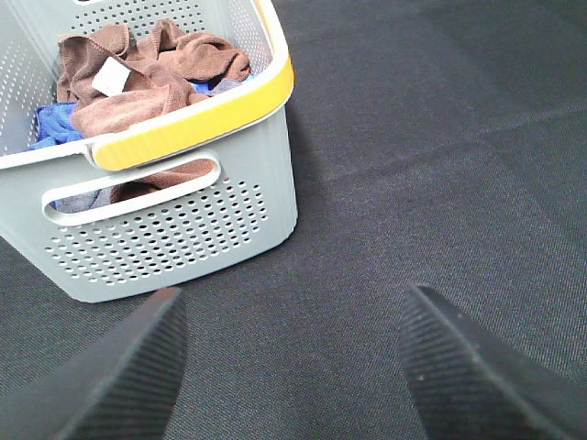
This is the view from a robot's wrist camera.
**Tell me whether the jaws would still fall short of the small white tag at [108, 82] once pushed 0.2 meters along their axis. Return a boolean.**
True

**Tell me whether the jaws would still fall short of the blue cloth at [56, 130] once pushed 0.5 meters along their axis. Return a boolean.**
False

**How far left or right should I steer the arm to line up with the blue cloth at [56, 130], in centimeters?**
24.0 centimeters to the left.

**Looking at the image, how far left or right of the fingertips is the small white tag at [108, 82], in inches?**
6.8 inches to the left.

